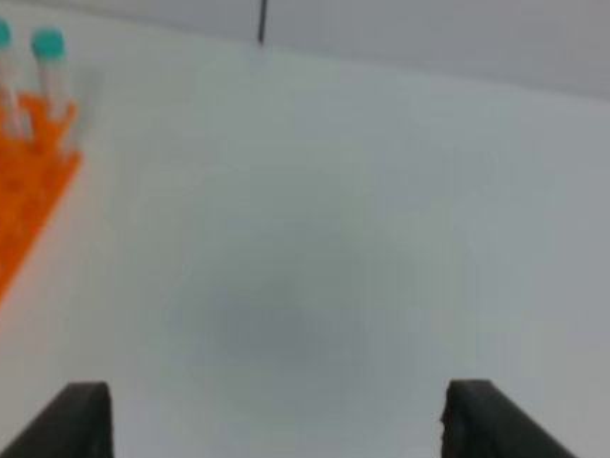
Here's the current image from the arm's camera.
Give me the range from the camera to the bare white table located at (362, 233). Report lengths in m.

about 0.614 meters

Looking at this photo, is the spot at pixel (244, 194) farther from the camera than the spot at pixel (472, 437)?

yes

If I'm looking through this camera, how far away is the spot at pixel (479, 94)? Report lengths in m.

about 0.750 meters

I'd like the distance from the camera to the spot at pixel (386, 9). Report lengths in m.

about 0.724 meters

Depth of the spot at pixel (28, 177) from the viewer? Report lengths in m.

about 0.539 meters

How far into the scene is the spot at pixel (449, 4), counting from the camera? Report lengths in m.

about 0.714 meters

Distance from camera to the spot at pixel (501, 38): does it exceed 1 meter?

no

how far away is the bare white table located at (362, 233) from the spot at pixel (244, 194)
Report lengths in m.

about 0.090 meters

